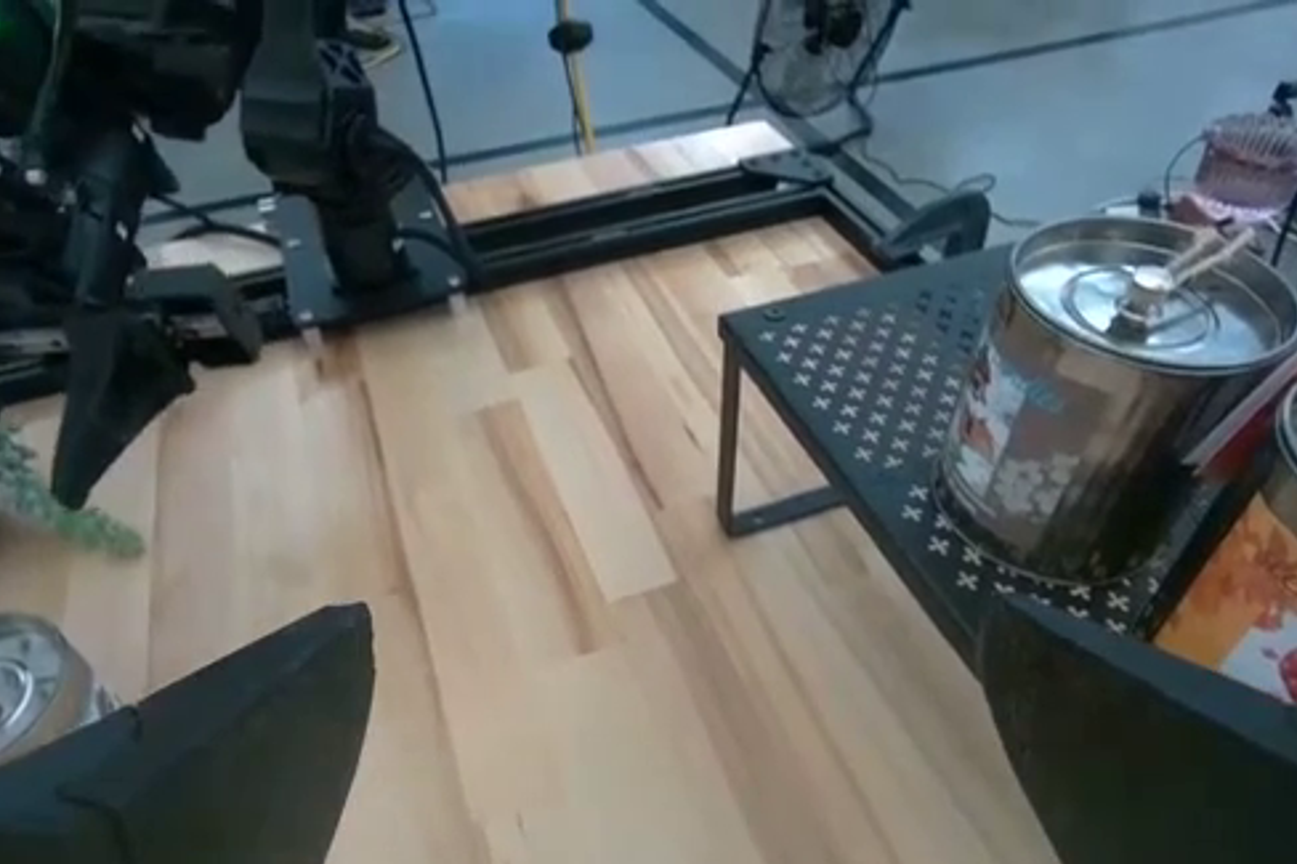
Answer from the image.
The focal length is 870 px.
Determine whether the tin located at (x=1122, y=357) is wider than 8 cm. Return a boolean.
false
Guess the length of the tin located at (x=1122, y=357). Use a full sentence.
The longest measurement of the tin located at (x=1122, y=357) is around 9.8 cm.
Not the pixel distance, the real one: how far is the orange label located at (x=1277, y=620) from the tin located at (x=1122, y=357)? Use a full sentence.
The distance from the orange label located at (x=1277, y=620) to the tin located at (x=1122, y=357) is 7.2 cm.
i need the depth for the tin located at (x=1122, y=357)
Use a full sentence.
The tin located at (x=1122, y=357) has a depth from the camera of 22.2 cm.
